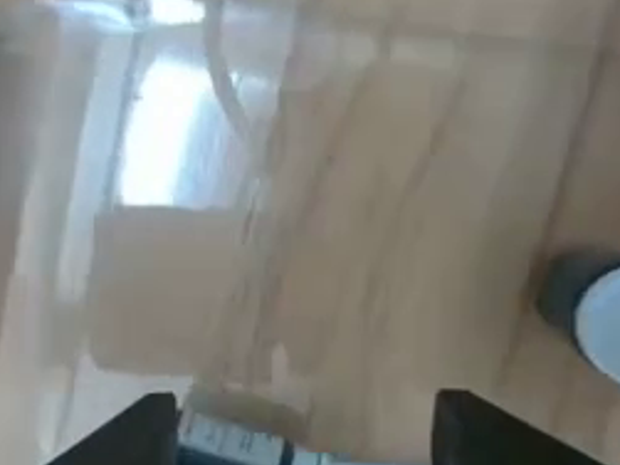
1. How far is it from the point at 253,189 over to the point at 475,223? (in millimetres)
43
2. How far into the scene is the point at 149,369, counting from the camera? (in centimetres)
16.1
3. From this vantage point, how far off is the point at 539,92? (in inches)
6.0
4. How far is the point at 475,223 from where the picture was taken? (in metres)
0.156
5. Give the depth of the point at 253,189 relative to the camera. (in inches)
6.2
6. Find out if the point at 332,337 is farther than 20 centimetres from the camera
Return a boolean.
false
